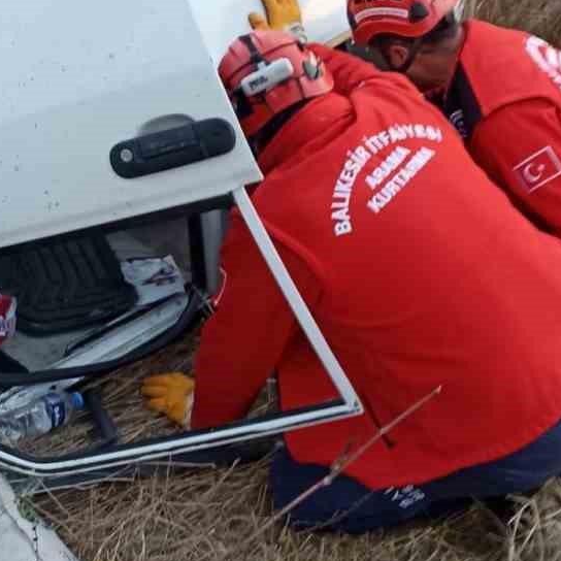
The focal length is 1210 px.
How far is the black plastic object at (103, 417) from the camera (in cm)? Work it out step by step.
Endpoints: (87, 385), (111, 449)
True span ≈ 16.4 cm
Apparent span = √((111 − 87)² + (449 − 385)²) = 68 px
Distance = focal length × true span / apparent span = 1210 × 16.4 / 68 = 291.8 cm
